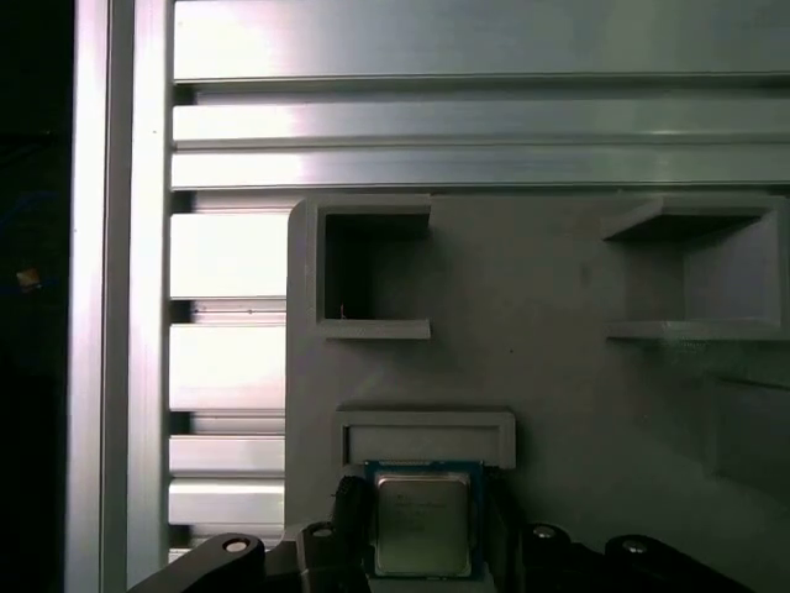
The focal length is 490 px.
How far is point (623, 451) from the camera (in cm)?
16.3
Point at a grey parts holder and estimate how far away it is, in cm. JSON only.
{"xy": [704, 256], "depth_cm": 15.2}
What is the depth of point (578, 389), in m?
0.164
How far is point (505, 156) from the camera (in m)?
0.175
